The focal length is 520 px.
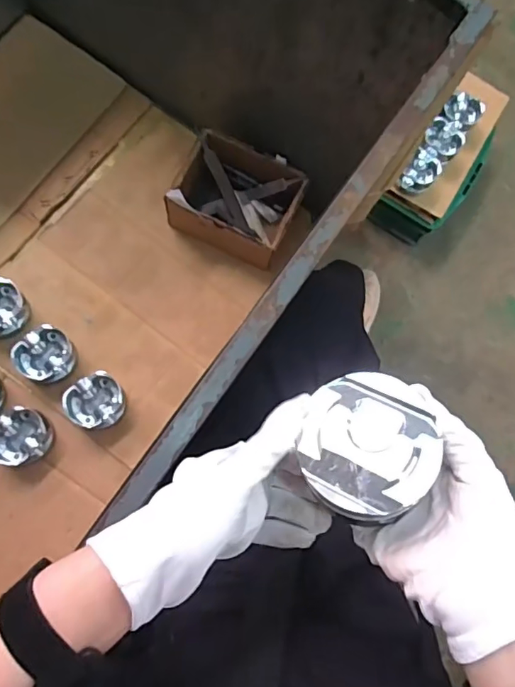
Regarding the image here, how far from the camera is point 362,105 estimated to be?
26.06 inches

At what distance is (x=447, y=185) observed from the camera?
3.429 feet

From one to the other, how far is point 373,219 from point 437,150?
181 mm

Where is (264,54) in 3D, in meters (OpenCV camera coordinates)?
(0.010, -0.387, 0.689)

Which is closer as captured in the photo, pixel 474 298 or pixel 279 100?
pixel 279 100

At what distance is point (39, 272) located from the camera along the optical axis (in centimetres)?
84.3

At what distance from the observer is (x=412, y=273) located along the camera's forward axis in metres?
1.158

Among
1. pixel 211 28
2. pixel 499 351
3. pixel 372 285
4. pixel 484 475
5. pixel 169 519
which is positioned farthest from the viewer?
pixel 499 351

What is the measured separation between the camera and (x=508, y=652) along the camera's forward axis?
26.4 centimetres

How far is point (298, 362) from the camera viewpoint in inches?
19.03

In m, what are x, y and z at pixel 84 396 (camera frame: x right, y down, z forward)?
(-0.262, 0.080, 0.783)

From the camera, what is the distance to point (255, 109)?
31.33 inches

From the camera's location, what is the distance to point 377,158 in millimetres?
443

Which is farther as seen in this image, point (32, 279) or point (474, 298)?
point (474, 298)

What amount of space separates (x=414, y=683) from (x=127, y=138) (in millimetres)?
884

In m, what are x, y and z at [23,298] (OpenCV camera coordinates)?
(-0.369, -0.071, 0.814)

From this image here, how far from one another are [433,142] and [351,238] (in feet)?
0.814

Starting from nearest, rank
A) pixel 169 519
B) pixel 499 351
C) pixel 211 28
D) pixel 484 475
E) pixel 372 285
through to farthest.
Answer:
1. pixel 169 519
2. pixel 484 475
3. pixel 211 28
4. pixel 372 285
5. pixel 499 351

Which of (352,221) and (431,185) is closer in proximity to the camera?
(431,185)

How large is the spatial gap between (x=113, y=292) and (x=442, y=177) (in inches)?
26.82

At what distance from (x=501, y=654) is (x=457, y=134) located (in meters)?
1.000

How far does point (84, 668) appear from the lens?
0.253 m

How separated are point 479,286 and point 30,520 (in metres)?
1.018
